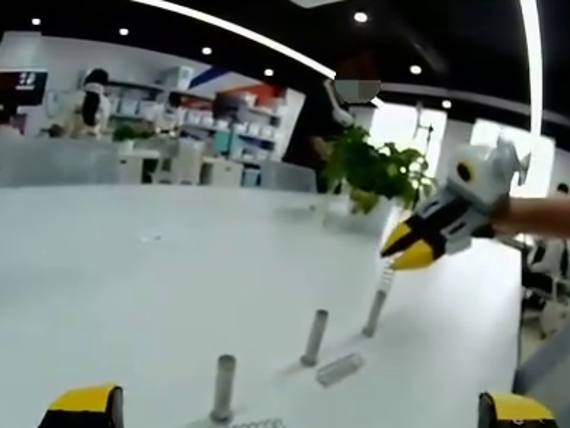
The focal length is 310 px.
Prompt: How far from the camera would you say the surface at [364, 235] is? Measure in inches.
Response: 36.3

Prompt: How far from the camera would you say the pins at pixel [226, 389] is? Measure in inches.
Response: 7.0

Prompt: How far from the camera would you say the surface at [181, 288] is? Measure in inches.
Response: 14.8

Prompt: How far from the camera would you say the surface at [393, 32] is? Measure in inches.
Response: 132.1

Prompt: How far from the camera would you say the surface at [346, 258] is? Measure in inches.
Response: 25.4

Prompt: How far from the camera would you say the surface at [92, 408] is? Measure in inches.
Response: 2.7

